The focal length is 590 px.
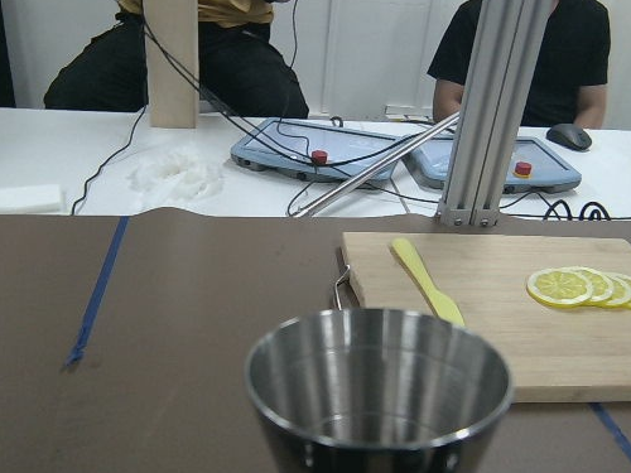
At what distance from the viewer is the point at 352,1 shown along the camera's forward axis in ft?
7.797

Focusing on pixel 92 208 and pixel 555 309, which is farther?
pixel 92 208

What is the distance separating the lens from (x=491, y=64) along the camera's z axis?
0.599 metres

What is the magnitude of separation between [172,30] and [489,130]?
0.747 m

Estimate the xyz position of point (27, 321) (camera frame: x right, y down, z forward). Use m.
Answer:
(-0.241, 0.071, 0.491)

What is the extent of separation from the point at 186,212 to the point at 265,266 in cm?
14.3

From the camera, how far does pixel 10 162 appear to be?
1.015 metres

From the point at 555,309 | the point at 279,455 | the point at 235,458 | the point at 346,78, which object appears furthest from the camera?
the point at 346,78

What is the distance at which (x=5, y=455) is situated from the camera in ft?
1.224

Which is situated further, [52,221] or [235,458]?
[52,221]

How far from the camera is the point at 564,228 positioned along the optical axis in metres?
0.713

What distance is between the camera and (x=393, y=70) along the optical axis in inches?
99.57

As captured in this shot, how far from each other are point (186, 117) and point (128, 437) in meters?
0.914

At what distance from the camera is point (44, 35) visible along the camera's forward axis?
226.6cm

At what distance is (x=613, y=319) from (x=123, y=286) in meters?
0.447

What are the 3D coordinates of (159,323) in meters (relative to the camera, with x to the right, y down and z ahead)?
(-0.133, 0.074, 0.500)

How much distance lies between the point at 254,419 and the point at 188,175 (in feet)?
2.025

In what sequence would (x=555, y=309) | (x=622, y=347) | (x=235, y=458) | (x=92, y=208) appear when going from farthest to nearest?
(x=92, y=208) > (x=555, y=309) > (x=622, y=347) > (x=235, y=458)

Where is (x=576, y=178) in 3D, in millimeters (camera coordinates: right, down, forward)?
(475, -106, 1067)

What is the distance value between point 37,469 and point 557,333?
40.7cm

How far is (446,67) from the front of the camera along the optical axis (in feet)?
5.538

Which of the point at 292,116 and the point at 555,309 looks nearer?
the point at 555,309

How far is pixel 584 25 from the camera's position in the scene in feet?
5.300
